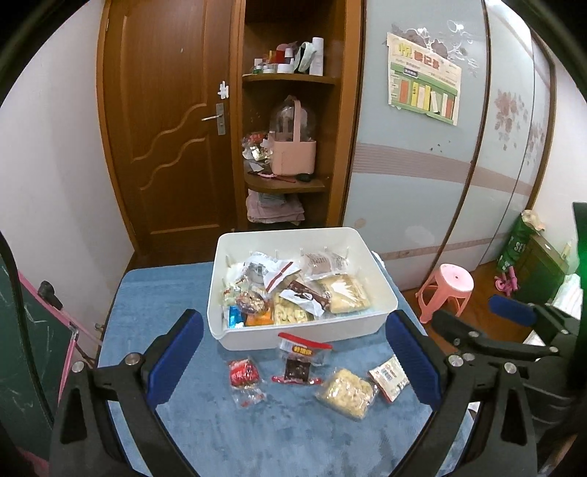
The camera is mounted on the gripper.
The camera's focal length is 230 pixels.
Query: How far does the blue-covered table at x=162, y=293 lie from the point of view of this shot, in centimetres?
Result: around 44.3 centimetres
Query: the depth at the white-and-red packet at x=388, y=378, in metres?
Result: around 0.299 metres
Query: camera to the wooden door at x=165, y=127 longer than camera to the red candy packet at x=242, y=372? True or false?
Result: true
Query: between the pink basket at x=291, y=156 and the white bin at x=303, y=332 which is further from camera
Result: the pink basket
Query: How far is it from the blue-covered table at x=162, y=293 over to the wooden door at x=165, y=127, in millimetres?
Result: around 1084 millimetres
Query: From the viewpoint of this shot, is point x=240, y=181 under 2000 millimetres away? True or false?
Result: true
